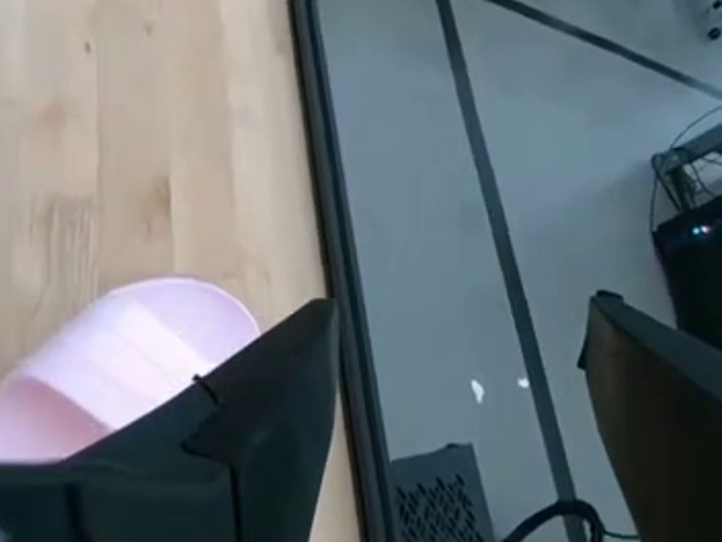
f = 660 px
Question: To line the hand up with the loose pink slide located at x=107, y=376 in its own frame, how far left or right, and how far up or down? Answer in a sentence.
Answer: To line the gripper up with the loose pink slide located at x=107, y=376 in its own frame, it should move 0.159 meters left and 0.144 meters down.

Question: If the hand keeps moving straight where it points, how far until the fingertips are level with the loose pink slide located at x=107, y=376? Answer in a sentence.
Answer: The along-axis distance from the fingertips to the loose pink slide located at x=107, y=376 works out to 0.193 meters.

